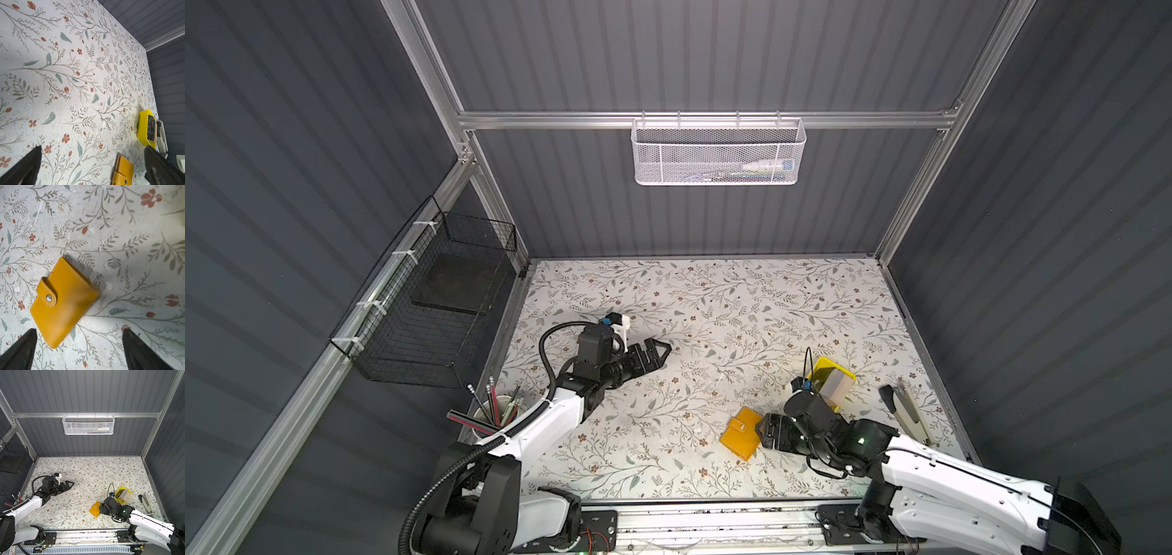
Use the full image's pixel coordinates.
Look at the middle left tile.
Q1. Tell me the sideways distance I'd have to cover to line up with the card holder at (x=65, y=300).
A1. left: 2 cm

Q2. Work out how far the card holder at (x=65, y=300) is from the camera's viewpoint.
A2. 14 cm

